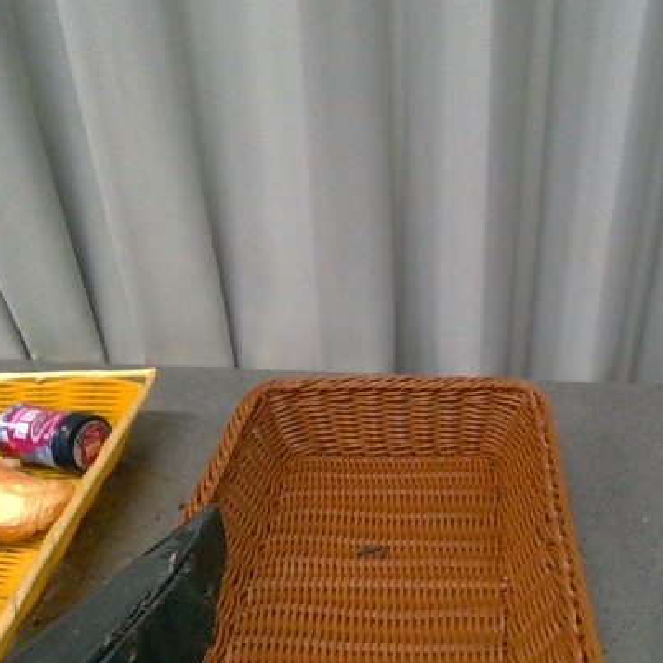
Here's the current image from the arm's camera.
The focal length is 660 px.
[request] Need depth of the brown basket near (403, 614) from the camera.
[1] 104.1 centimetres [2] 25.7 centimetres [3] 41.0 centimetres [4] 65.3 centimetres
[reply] [3] 41.0 centimetres
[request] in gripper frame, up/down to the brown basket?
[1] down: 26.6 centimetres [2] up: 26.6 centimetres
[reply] [1] down: 26.6 centimetres
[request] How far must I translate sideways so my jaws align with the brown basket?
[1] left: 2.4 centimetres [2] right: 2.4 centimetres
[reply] [1] left: 2.4 centimetres
